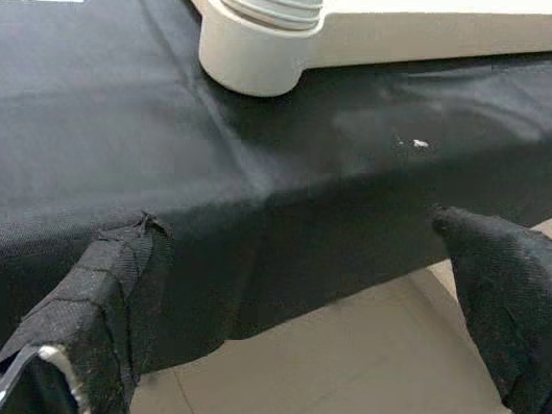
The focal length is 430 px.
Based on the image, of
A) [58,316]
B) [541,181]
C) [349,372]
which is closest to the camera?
[58,316]

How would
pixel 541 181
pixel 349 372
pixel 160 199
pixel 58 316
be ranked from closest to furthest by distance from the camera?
pixel 58 316 < pixel 160 199 < pixel 541 181 < pixel 349 372

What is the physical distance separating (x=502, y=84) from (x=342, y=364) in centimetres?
71.7

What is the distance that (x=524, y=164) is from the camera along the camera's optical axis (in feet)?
0.84

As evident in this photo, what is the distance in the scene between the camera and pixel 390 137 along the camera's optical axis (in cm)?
21.6

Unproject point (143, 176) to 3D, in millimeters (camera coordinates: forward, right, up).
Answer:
(155, -49, 11)

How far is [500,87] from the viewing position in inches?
11.14

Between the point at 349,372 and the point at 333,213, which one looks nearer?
the point at 333,213

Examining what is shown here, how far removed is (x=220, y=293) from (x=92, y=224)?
67 mm

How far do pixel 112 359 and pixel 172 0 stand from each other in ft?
0.73

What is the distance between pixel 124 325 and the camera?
7.5 cm

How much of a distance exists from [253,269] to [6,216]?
9.5 centimetres

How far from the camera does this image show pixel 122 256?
0.08 metres

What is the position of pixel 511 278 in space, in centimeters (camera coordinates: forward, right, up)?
(7.6, 4.2, -1.3)

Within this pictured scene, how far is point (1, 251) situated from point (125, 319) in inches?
2.95

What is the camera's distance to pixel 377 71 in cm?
25.2

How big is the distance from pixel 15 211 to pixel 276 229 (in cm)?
9.4

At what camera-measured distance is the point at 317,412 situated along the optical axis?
0.81 m

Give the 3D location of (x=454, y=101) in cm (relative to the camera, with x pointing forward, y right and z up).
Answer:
(25.5, 10.9, 6.5)

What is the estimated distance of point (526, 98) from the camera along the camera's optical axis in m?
0.28

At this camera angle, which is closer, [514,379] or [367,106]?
[514,379]

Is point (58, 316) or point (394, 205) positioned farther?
point (394, 205)

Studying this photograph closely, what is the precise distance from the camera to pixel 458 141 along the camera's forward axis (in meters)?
0.23
